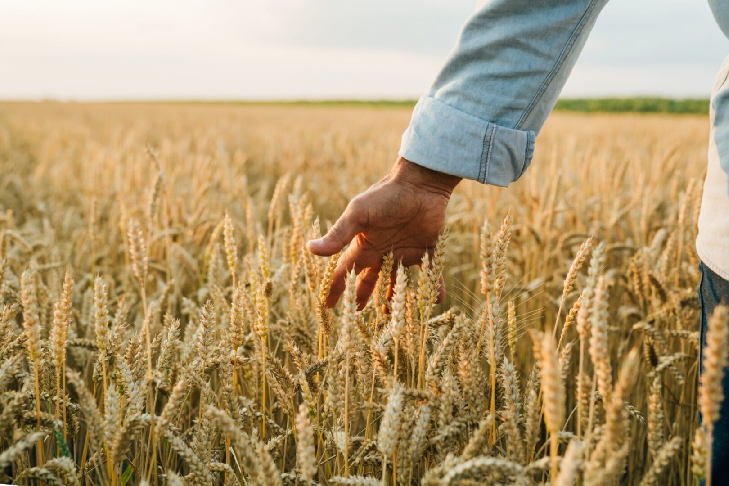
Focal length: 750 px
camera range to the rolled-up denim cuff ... 758 millimeters
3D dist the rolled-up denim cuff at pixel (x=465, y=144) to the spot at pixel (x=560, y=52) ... 130 millimeters
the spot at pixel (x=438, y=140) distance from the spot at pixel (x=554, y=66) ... 137 millimeters
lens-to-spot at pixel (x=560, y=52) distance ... 744 millimeters
